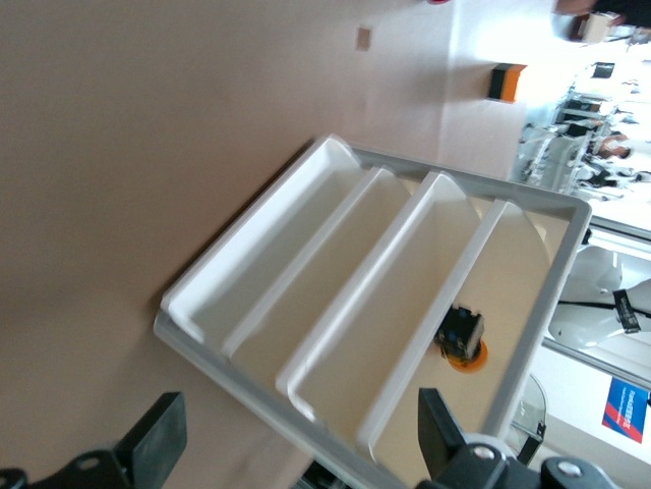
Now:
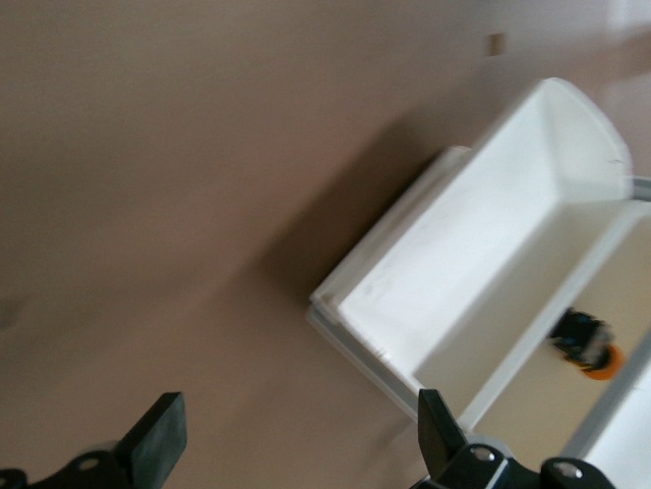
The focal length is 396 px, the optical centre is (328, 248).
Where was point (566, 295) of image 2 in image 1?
[451, 290]
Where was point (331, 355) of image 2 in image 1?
[182, 376]
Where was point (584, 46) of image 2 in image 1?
[430, 64]
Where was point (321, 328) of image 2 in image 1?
[174, 344]
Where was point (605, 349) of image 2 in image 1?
[478, 342]
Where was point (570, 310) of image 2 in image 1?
[452, 305]
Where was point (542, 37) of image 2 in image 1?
[401, 44]
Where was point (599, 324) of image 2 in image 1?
[479, 317]
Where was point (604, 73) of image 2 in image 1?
[442, 93]
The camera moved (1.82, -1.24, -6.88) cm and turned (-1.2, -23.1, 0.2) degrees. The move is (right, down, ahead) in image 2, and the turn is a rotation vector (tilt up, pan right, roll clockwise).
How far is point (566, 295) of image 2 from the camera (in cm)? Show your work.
In image 1: (451, 290)
Lens distortion: small
Without the rotation = (451, 290) rotated by (1.2, 23.1, -0.2) degrees = (664, 290)
Shift in x = 664 − 566 = 98 px
Pixels from centre = 664 − 328 = 336 px
Depth = (focal length × move right − pixels from centre × move ahead) / shift = (396 × 1.82 − 336 × (-6.88)) / 98 = (720.72 − (-2311.68)) / 98 = 3032.4 / 98 = 30.9 cm
